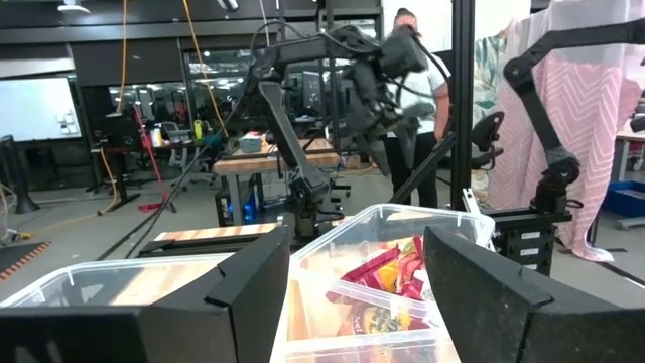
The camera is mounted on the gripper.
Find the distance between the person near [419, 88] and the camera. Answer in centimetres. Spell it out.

fifty-nine centimetres

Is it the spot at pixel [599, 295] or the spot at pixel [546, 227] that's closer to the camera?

the spot at pixel [546, 227]

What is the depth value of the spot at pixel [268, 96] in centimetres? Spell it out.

seventy-two centimetres

